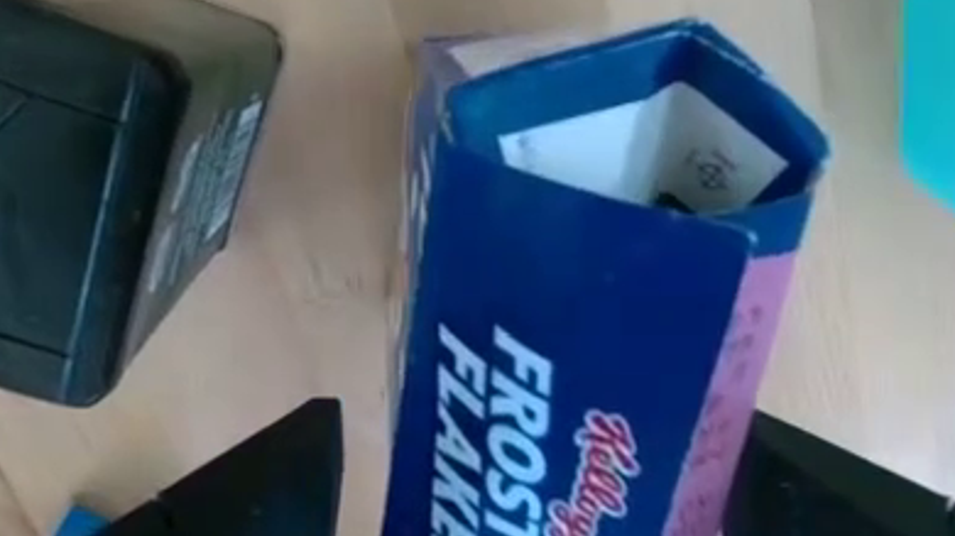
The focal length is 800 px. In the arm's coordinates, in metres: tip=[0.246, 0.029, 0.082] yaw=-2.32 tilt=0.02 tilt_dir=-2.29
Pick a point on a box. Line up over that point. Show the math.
Box: at (618, 157)
Going straight down, the gripper lands at: (536, 435)
Error right in the picture ≈ 0.004 m
Error up in the picture ≈ 0.043 m
Picture right, in the arm's axes = (cos(yaw), sin(yaw)) = (cos(-2.32), sin(-2.32)) = (-0.681, -0.732)
Picture up, in the arm's axes = (-sin(yaw), cos(yaw)) = (0.732, -0.681)
Move = error right * picture right + error up * picture up = 0.004 * (-0.681, -0.732) + 0.043 * (0.732, -0.681) = (0.029, -0.032) m
Goal = tip + move = (0.246, 0.029) + (0.029, -0.032) = (0.275, -0.003) m
Distance to move = sqrt(0.029^2 + (-0.032)^2) = 0.043 m
Already lined up (within 0.02 m)? 0.043 >= 0.02, so no
